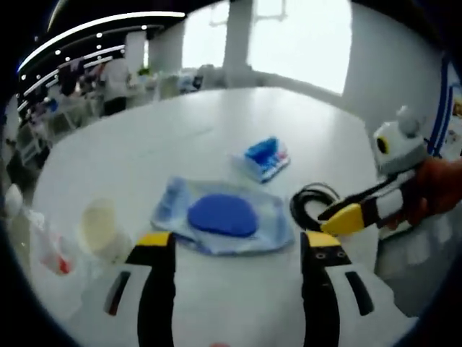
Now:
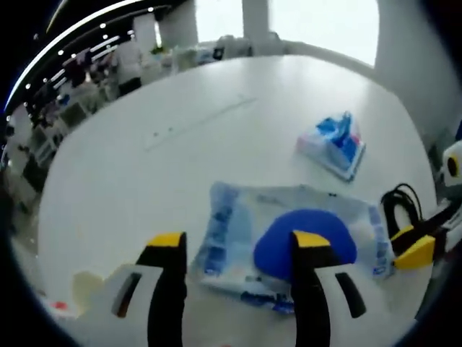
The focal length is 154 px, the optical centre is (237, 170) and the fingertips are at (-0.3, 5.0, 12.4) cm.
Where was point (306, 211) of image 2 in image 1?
[222, 195]
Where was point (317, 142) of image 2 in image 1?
[242, 158]
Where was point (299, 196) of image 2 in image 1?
[220, 187]
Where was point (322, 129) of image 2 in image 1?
[249, 149]
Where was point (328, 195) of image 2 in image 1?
[241, 188]
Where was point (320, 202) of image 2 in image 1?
[234, 192]
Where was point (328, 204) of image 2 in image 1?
[240, 193]
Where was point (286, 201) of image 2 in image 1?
[213, 189]
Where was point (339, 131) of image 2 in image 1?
[259, 150]
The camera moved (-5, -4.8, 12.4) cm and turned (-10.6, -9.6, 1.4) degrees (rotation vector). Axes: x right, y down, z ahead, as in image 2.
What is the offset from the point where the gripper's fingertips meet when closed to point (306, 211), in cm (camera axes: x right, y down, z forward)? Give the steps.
Match in image 1: (222, 195)
Lens distortion: too large to triangulate
Estimated depth ≈ 14.1 cm
Right of the camera ≈ 7.0 cm
Down from the camera ≈ 4.2 cm
Offset = (right, down, depth) - fingertips = (7.0, 4.2, 14.1) - (-0.3, 5.0, 12.4) = (7.3, -0.8, 1.7) cm
Between the fingers? no
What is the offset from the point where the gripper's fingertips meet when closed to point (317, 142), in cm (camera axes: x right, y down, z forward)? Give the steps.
Match in image 1: (242, 158)
Lens distortion: too large to triangulate
Estimated depth ≈ 18.8 cm
Right of the camera ≈ 11.1 cm
Down from the camera ≈ -3.7 cm
Offset = (right, down, depth) - fingertips = (11.1, -3.7, 18.8) - (-0.3, 5.0, 12.4) = (11.4, -8.7, 6.4) cm
Between the fingers? no
